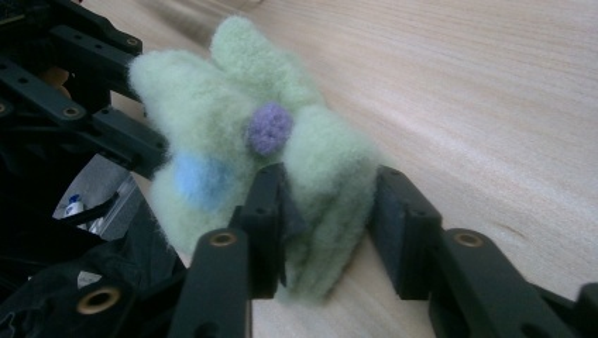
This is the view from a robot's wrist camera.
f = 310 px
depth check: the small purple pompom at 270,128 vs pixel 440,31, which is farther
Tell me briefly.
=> That would be pixel 440,31.
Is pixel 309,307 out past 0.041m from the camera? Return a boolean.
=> True
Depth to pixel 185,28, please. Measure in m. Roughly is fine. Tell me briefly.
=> 0.24m.
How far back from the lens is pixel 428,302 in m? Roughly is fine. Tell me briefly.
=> 0.08m or so.
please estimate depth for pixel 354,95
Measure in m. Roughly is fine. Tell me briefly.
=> The camera is 0.14m from pixel 354,95.
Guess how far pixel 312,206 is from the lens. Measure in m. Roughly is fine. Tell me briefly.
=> Somewhere near 0.09m.
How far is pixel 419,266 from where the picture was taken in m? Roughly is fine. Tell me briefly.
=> 0.07m.
